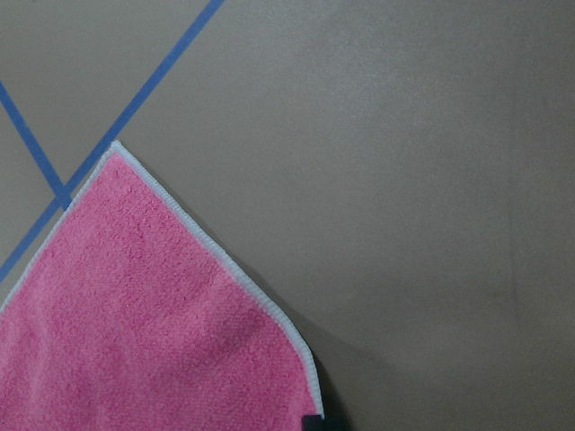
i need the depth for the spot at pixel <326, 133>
about 0.212 m
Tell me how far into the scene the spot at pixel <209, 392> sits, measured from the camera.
about 0.207 m
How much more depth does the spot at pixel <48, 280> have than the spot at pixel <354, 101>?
about 0.065 m
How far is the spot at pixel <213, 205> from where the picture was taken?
about 0.233 m
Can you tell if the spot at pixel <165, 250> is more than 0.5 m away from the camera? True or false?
false
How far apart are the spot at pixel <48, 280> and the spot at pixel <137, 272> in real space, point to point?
about 0.079 m
